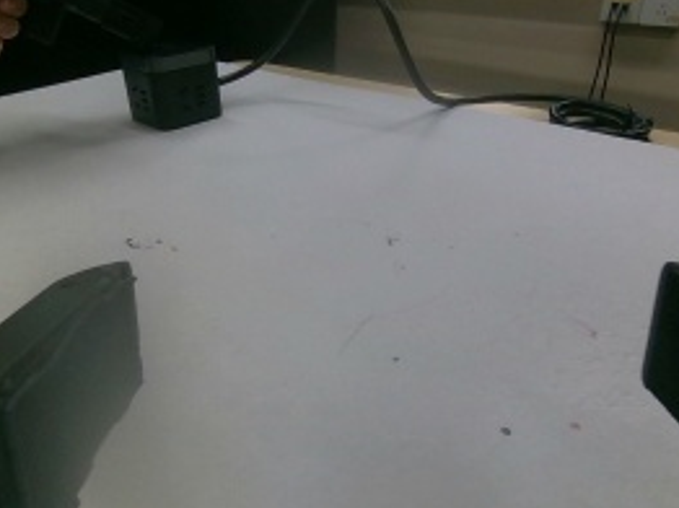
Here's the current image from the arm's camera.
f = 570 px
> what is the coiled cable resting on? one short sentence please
the coiled cable is resting on the white table near its back edge.
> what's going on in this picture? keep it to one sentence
a gripper's dark jaws are open over a mostly empty white table with a few marks on it, with some black electrical gear toward the back.
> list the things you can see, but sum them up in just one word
electronics
> 1.1 in wide hole, the cube at 169,84 pass or not
Return JSON.
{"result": false}
